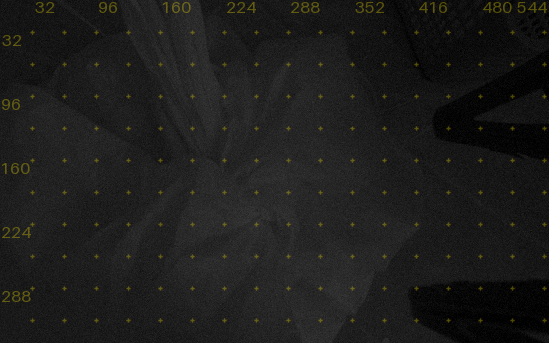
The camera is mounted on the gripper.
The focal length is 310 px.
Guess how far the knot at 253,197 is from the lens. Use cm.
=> About 10.8 cm.
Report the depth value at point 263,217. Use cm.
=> Depth: 10.6 cm.
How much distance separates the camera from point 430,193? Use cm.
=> The camera is 37.6 cm from point 430,193.
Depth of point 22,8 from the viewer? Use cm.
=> Depth: 22.9 cm.
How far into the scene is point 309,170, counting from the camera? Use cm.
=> Estimated at 12.2 cm.
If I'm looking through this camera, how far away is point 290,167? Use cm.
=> 11.8 cm, roughly.
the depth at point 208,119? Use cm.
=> I'd say 11.5 cm.
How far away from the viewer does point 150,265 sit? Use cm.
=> Around 8.8 cm.
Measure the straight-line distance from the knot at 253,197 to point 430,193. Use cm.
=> Around 32.3 cm, point to point.
